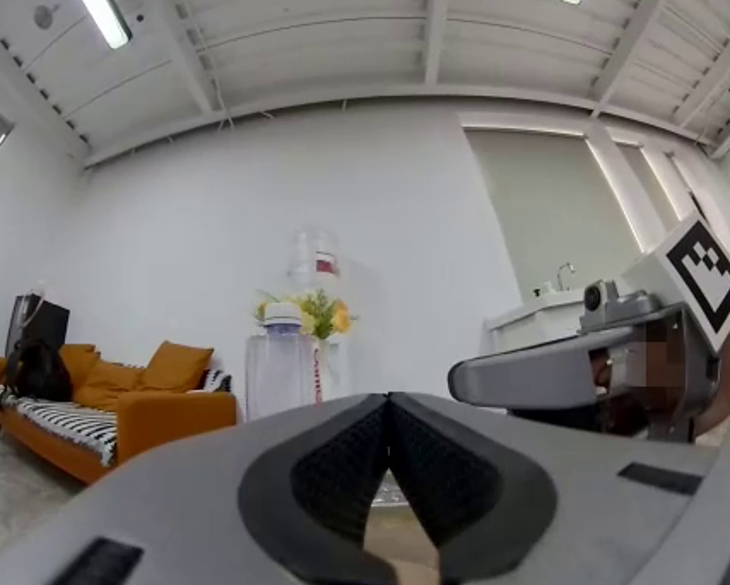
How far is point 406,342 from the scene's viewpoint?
1.365 meters

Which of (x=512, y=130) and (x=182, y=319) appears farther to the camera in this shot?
(x=512, y=130)

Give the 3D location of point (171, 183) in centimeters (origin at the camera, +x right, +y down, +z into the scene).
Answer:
(-172.8, -90.6, 188.7)

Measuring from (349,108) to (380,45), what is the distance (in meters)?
0.611

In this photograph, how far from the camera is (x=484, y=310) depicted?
1379mm

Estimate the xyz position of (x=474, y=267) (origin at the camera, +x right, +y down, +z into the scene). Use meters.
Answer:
(0.655, -0.141, 1.458)

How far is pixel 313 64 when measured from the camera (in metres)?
1.677

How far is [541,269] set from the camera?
5.051 feet

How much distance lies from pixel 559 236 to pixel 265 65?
9.133 feet

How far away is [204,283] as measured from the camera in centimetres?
157.2

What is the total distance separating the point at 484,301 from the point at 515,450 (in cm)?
148.2

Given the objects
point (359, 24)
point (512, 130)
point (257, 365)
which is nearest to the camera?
point (257, 365)

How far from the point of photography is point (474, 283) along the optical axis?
4.690 feet

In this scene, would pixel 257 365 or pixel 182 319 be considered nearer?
pixel 257 365

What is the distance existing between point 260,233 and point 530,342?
1663 mm

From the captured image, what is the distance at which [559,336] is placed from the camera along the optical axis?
0.816 m

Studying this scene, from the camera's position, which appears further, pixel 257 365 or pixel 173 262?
pixel 173 262

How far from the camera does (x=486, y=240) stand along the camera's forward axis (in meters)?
1.504

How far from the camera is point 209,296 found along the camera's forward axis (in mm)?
1541

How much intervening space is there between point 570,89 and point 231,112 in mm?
3397

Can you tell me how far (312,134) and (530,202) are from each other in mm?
1874

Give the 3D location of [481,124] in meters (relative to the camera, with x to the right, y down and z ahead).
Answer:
(1.073, -1.560, 1.952)

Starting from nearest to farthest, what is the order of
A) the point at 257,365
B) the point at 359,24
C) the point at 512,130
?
the point at 257,365 < the point at 359,24 < the point at 512,130
